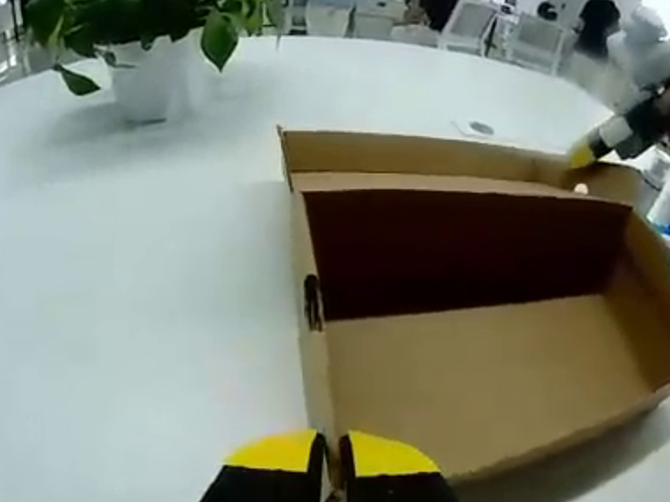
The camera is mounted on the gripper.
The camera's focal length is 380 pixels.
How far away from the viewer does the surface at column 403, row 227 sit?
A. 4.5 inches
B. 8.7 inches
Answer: B
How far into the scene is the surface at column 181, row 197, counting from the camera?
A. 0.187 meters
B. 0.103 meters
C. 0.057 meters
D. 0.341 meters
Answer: D
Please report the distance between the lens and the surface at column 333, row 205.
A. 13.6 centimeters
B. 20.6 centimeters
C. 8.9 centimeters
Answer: B
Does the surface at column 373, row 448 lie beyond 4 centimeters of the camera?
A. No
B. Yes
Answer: B
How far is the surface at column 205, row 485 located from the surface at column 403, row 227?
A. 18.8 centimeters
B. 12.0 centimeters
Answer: A
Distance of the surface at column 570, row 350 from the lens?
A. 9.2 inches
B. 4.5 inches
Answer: A
